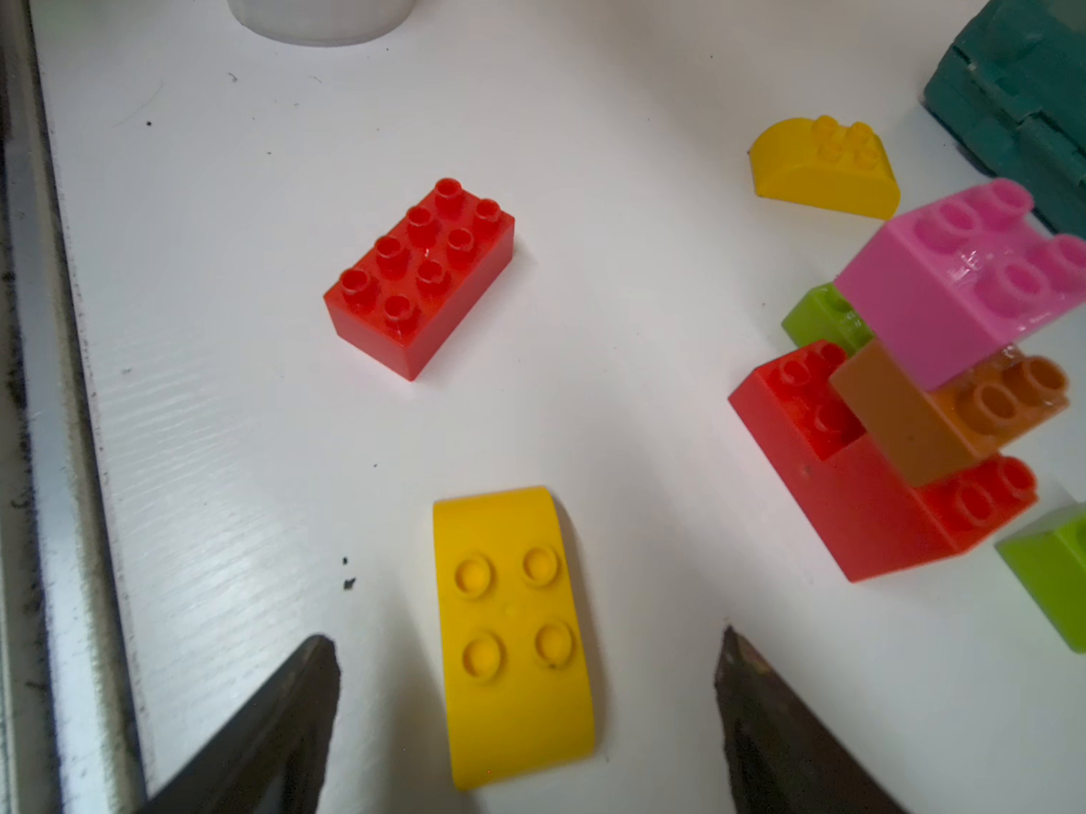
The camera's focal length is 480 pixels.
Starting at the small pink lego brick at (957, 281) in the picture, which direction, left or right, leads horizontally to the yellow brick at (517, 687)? left
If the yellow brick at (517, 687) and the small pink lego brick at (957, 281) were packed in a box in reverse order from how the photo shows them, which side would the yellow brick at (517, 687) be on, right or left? right
